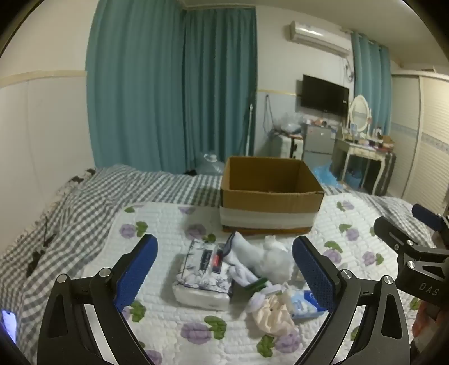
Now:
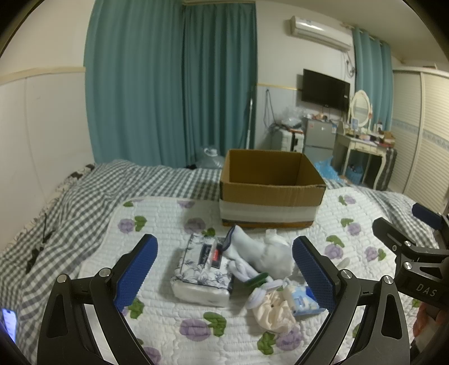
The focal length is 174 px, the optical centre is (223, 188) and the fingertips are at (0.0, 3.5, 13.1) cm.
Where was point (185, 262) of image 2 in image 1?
[187, 267]
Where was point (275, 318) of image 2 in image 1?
[274, 322]
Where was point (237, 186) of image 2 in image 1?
[237, 193]
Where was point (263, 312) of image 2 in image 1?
[263, 316]
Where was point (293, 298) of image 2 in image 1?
[292, 302]
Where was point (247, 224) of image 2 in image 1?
[247, 230]
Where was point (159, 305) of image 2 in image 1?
[161, 309]
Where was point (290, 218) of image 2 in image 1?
[289, 224]
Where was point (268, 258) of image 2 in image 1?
[267, 263]
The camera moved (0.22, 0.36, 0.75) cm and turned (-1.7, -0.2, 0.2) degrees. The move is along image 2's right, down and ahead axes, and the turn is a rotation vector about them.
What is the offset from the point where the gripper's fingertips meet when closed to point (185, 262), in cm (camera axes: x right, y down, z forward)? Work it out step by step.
Same point in image 1: (187, 267)
Lens distortion: small
With the camera's turn undone = (187, 267) rotated by (1.7, 0.2, -0.2) degrees = (188, 261)
Disparity in x = 188 - 185 = 3 px, too small to triangulate
Depth ~ 24.3 cm
Right of the camera ~ -5.7 cm
Down from the camera ~ 11.2 cm
Offset = (right, down, depth) - fingertips = (-5.7, 11.2, 24.3) - (0.0, 3.5, 13.1) = (-5.7, 7.7, 11.2) cm
Between the fingers? no
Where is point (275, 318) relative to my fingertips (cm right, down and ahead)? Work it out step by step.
Same point in image 1: (274, 322)
Lens distortion: too large to triangulate
Depth ~ 17.8 cm
Right of the camera ~ 7.0 cm
Down from the camera ~ 17.6 cm
Offset = (right, down, depth) - fingertips = (7.0, 17.6, 17.8) - (0.0, 3.5, 13.1) = (7.0, 14.1, 4.7) cm
Between the fingers? no
